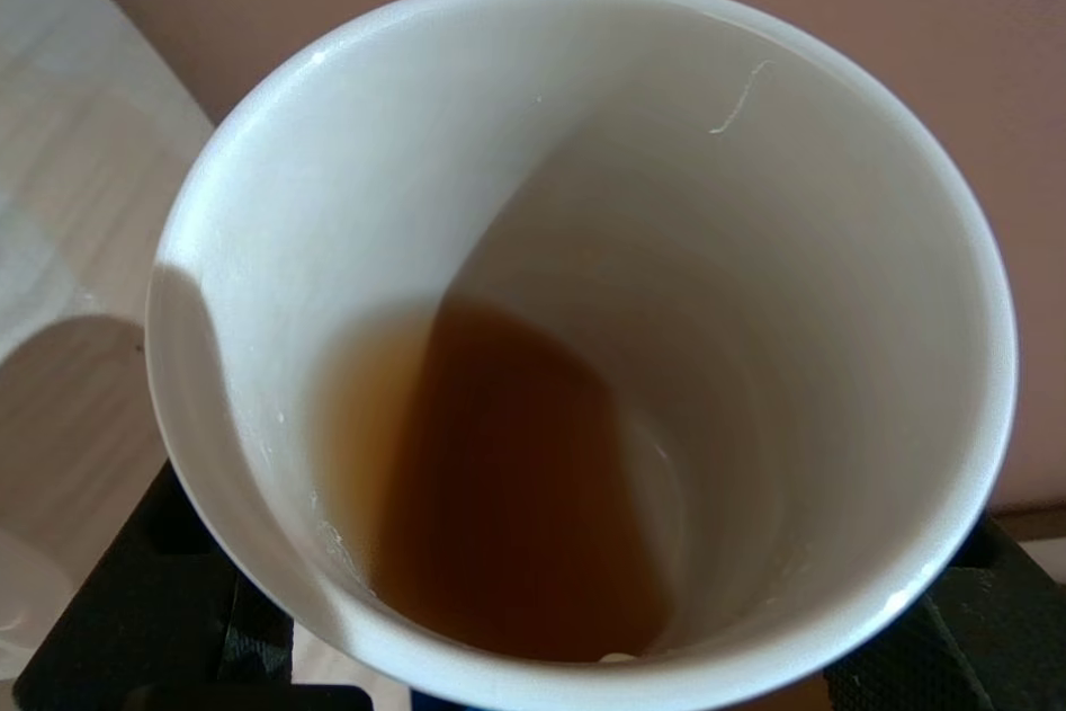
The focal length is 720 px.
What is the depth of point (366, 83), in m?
0.076
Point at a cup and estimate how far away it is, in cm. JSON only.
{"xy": [666, 183], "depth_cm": 9.3}
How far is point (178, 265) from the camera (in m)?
0.063
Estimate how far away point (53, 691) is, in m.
0.062
